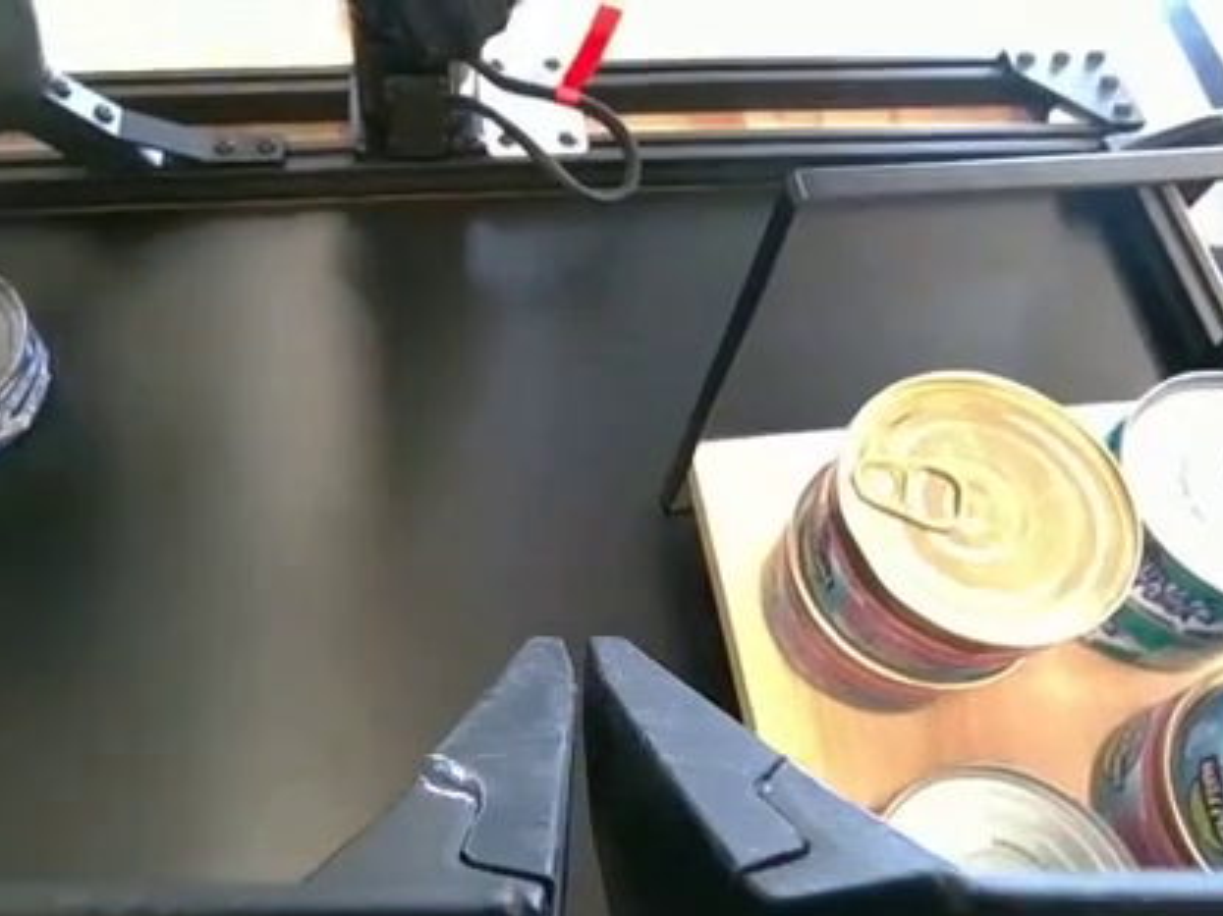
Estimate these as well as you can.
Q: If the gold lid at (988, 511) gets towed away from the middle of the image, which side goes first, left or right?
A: Right.
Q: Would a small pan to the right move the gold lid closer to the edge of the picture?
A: No.
